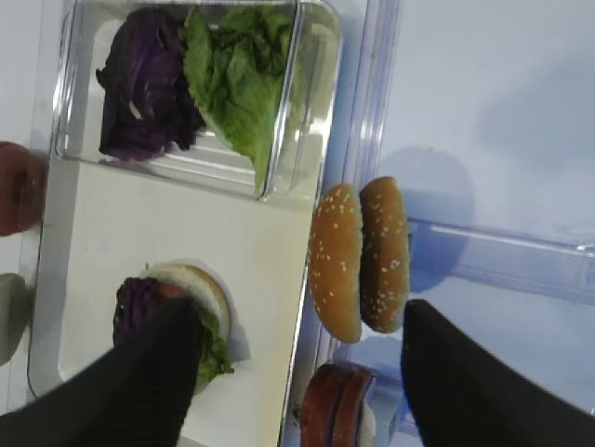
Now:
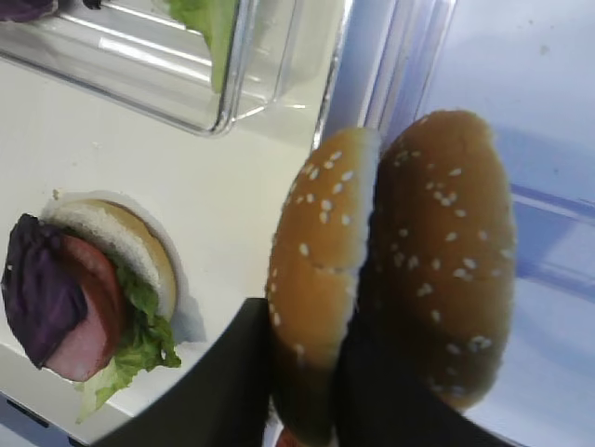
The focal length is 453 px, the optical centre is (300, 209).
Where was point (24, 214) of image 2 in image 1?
[128, 278]
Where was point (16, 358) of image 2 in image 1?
hidden
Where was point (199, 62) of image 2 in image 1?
[247, 173]
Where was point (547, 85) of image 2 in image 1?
[433, 167]
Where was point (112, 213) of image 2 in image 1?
[190, 268]
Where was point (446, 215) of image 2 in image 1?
[375, 212]
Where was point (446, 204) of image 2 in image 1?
[375, 208]
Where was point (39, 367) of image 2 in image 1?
hidden
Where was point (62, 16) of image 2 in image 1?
[166, 155]
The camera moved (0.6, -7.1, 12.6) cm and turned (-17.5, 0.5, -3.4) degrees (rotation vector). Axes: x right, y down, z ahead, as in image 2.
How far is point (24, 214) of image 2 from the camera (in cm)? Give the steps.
Same point in image 1: (128, 278)
Lens distortion: small
Without the rotation = (128, 278) rotated by (17.5, -0.5, 3.4) degrees = (123, 128)
Shift in x = 123 − 24 = 99 px
Pixels from centre = 123 − 300 = -177 px
Depth = (focal length × move right − pixels from centre × move ahead) / shift = (453 × 0.6 − (-177) × 12.6) / 99 = (271.8 − (-2230.2)) / 99 = 2502 / 99 = 25.3 cm
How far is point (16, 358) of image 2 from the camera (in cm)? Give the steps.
Same point in image 1: hidden, so can't triangulate
Depth ≈ 32.2 cm
